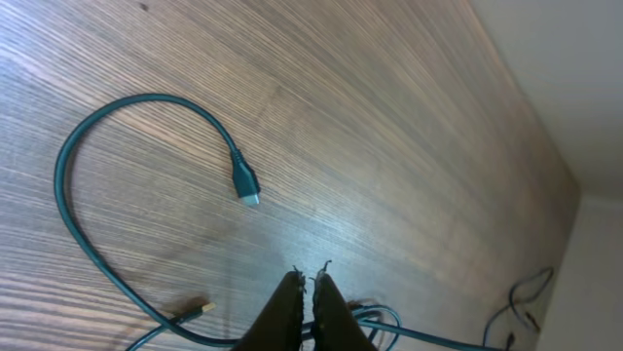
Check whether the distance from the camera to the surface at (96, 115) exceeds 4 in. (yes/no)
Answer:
yes
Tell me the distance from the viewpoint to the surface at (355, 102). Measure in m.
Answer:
0.361 m, roughly.
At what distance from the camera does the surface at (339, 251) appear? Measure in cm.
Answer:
Its depth is about 37.3 cm.
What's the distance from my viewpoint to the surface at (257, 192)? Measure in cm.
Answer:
The surface at (257, 192) sits about 29.8 cm away.
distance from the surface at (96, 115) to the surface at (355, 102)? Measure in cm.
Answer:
The distance is about 24.9 cm.
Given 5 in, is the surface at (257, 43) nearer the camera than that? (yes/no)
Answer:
no
